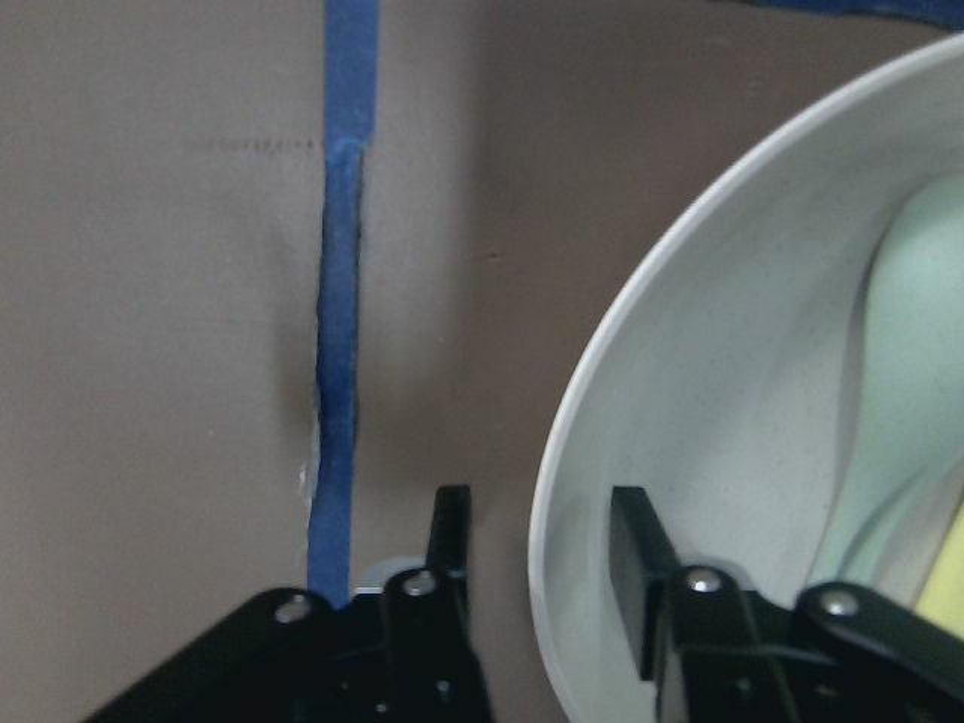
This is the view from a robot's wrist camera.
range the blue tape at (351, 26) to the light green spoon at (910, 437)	14.8 centimeters
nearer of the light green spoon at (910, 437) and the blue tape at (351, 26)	the blue tape
